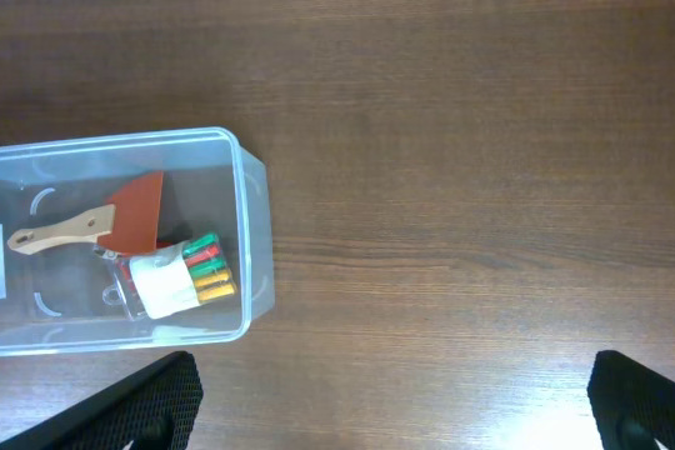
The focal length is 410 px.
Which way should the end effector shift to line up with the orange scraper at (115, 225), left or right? left
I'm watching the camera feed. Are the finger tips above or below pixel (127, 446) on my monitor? above
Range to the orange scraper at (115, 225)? approx. 42.5 centimetres
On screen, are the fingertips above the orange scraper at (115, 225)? no
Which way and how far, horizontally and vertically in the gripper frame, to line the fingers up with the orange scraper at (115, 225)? left by 29.1 centimetres, down by 10.7 centimetres
